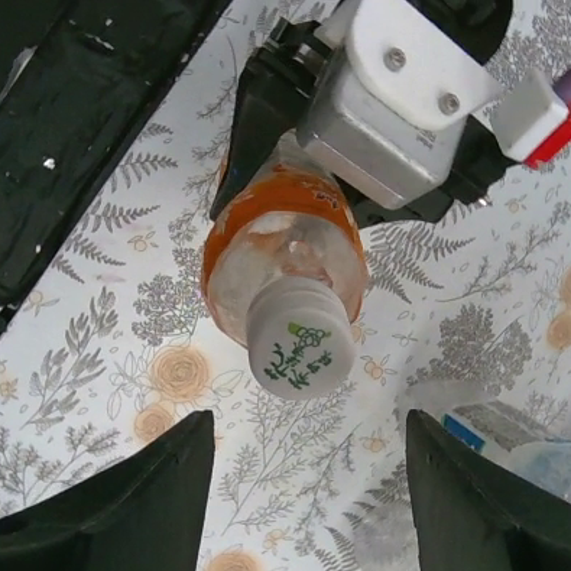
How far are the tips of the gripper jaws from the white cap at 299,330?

About 2.5 cm straight-line.

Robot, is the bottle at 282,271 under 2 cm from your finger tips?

nope

